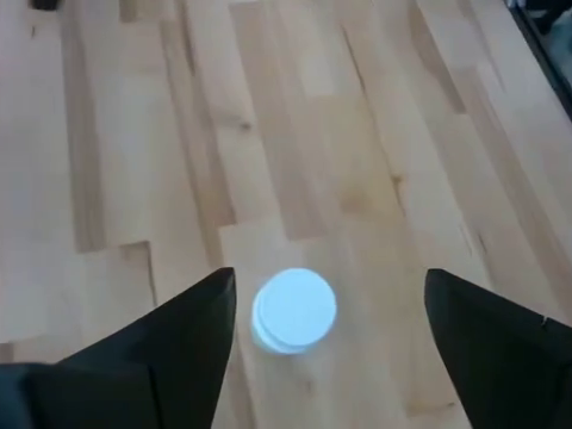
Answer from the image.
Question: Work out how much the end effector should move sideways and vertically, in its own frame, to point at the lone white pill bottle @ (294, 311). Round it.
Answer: Left: 0.01 meters, down: 0.04 meters.

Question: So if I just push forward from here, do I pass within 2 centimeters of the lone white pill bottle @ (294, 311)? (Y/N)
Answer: N.

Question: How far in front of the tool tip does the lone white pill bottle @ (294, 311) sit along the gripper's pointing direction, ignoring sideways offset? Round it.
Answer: Approx. 0.05 meters.

